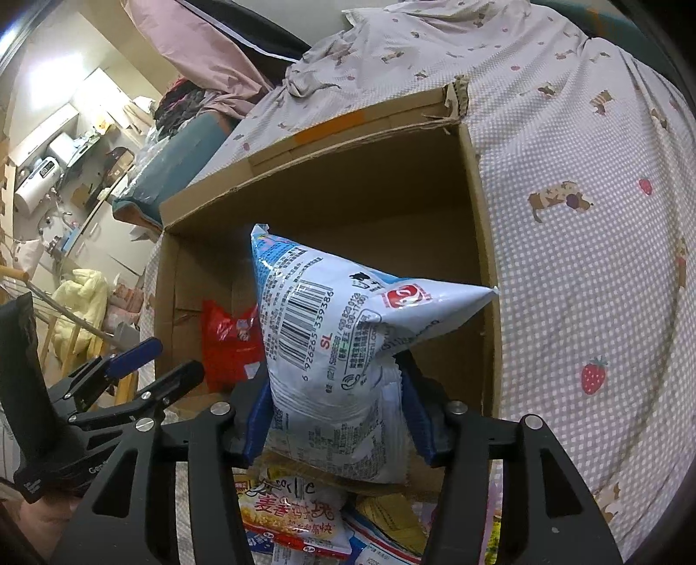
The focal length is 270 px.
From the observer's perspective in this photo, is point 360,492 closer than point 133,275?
Yes

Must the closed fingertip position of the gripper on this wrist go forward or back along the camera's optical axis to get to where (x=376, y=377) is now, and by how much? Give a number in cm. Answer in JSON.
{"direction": "back", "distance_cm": 4.4}

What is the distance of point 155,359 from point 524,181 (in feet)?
1.403

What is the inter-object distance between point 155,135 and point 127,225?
1.984 m

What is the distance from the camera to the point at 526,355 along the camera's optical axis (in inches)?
6.43

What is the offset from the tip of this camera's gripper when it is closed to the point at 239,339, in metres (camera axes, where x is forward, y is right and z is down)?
(0.105, -0.092, 0.011)

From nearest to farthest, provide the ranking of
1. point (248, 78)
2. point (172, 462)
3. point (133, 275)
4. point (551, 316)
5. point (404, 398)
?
point (172, 462) → point (404, 398) → point (551, 316) → point (248, 78) → point (133, 275)

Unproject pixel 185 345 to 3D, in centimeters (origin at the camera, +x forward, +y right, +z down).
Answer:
(25.3, -16.5, 6.2)

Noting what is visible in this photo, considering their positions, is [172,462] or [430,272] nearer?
[172,462]

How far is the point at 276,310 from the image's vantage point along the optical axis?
0.086m

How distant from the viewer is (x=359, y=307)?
76mm

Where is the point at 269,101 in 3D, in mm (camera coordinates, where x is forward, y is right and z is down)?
(729, -229, -638)

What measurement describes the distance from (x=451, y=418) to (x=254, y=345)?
7.74 inches

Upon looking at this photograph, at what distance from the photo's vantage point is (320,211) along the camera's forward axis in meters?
0.216

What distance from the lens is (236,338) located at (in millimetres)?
236

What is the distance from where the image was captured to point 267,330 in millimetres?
88

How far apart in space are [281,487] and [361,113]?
384 mm

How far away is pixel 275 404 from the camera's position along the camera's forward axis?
0.291 feet

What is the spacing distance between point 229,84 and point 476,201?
102.4 centimetres

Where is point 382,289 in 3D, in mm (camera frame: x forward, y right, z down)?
(80, 13, 0)

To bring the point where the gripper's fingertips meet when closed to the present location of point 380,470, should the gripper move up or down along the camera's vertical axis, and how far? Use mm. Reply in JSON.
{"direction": "down", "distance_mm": 46}

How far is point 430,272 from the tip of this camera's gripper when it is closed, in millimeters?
114

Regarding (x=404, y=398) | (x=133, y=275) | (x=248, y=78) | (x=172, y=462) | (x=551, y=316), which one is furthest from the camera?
(x=133, y=275)

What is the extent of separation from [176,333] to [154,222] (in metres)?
0.348

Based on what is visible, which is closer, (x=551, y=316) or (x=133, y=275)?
(x=551, y=316)

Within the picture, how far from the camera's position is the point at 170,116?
663 mm

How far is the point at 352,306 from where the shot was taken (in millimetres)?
77
